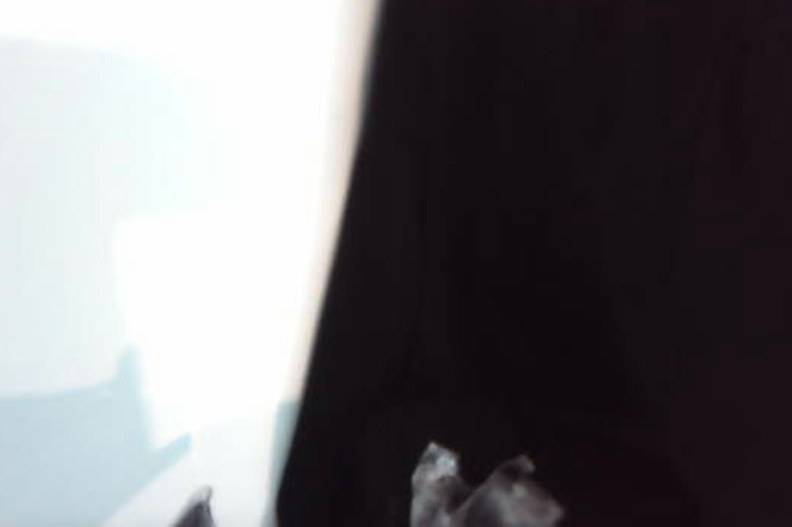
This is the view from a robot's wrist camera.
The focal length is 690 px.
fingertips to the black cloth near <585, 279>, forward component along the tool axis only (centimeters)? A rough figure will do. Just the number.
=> 9
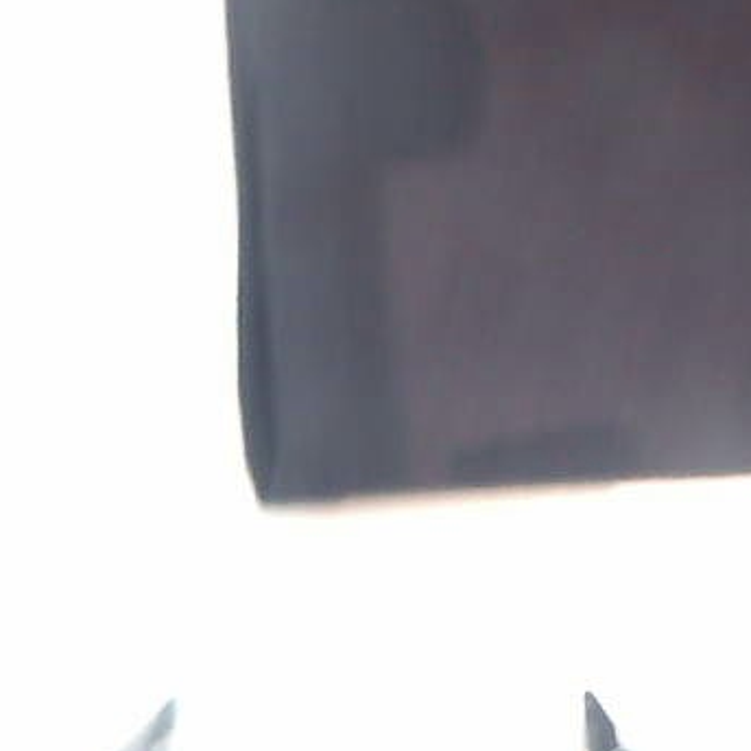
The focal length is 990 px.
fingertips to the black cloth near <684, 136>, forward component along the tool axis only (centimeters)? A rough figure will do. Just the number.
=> 10
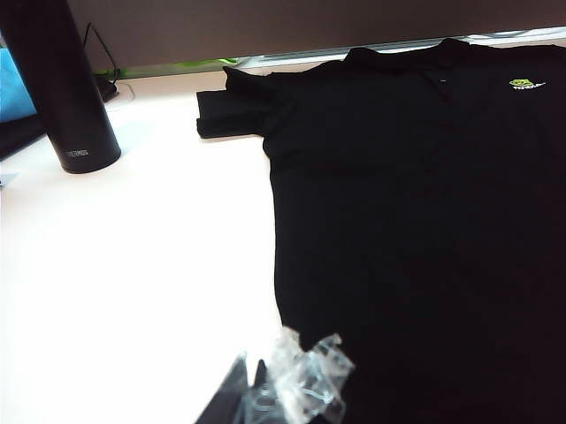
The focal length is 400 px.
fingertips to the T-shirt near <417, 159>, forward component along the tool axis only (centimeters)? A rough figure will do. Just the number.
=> 30
